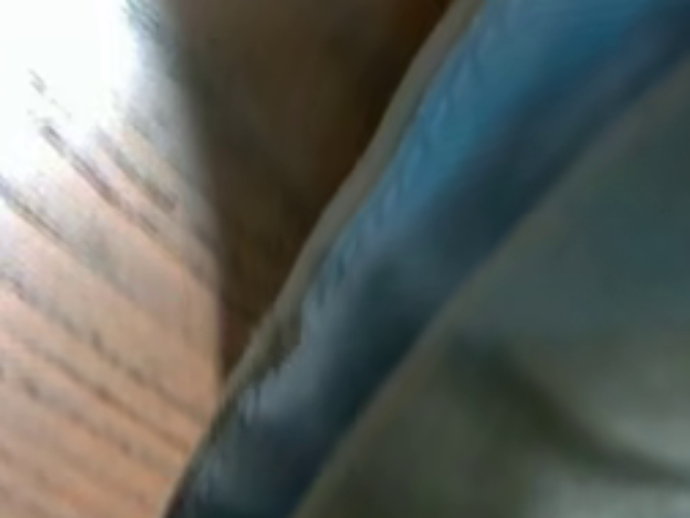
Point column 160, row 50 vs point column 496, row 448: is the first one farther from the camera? No.
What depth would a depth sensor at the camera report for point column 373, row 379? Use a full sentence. Along the camera's viewing axis, point column 373, row 379 is 0.084 metres out.
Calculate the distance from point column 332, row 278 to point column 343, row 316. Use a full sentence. Going straight from point column 332, row 278 to point column 343, row 316 covers 0.004 metres.
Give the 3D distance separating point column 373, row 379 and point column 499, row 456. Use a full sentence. A straight line from point column 373, row 379 to point column 499, row 456 would be 0.016 metres long.
